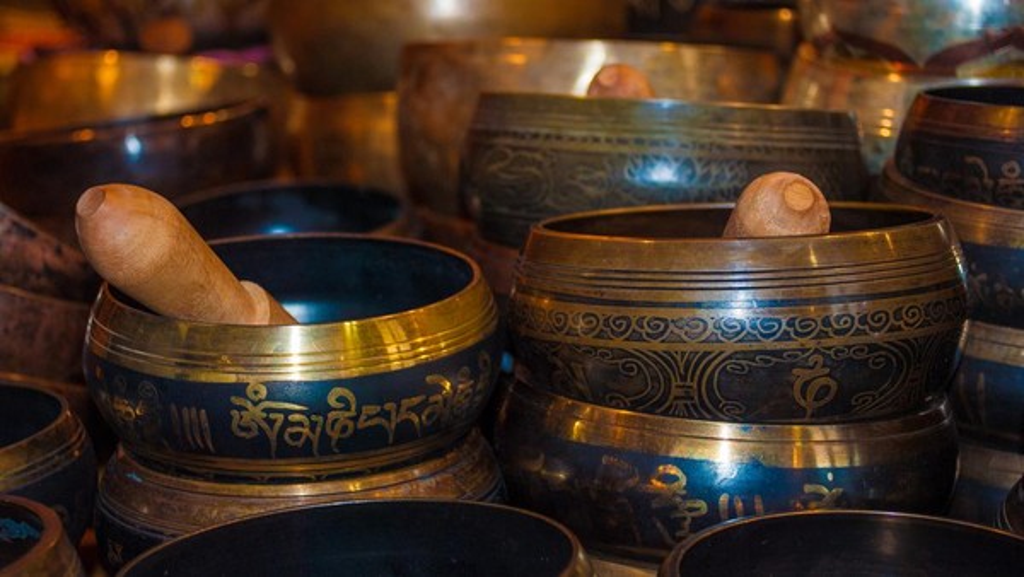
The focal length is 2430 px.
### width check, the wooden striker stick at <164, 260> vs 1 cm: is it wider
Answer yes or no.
Yes

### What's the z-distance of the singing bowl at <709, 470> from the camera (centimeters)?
Maybe 77.3 cm.

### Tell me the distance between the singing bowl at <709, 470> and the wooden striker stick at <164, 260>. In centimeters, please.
Best guess: 18.6 cm.

